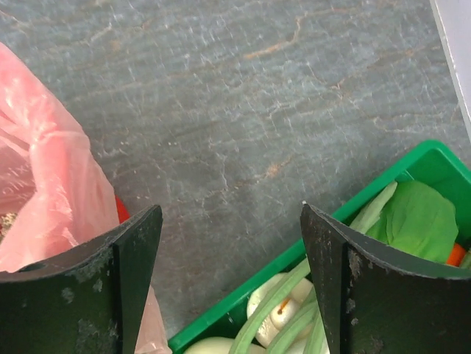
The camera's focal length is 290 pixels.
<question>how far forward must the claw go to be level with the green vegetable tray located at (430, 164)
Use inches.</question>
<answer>5.2</answer>
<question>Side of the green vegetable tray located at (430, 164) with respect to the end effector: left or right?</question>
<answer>right</answer>
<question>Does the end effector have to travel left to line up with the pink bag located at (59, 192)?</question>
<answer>yes</answer>
